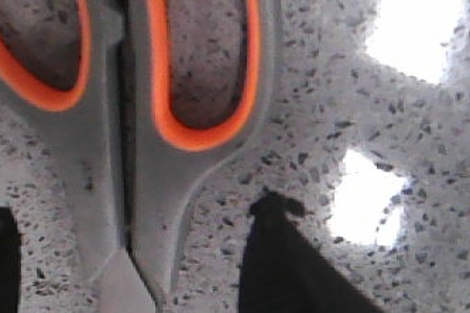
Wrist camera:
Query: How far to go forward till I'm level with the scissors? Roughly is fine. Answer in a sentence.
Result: It's 4 cm.
